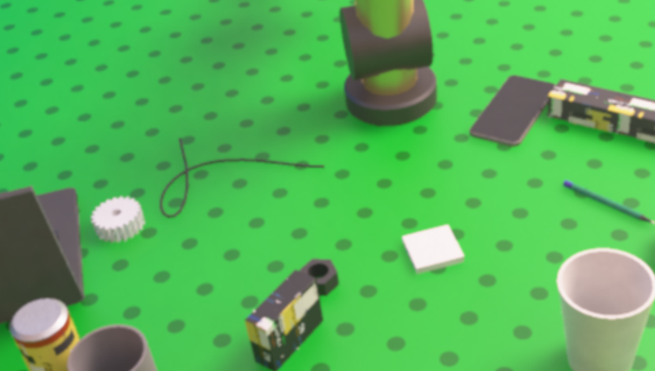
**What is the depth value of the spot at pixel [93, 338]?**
0.947 m

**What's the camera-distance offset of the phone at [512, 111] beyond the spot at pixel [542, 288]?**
0.245 m

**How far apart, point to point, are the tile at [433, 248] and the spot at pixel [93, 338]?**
0.390 m

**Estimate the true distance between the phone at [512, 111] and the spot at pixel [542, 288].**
0.326 m

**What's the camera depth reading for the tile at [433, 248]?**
1.107 m

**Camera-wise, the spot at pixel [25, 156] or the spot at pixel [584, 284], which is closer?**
The spot at pixel [584, 284]

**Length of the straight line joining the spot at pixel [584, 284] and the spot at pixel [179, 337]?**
0.437 m

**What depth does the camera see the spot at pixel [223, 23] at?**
1.588 m

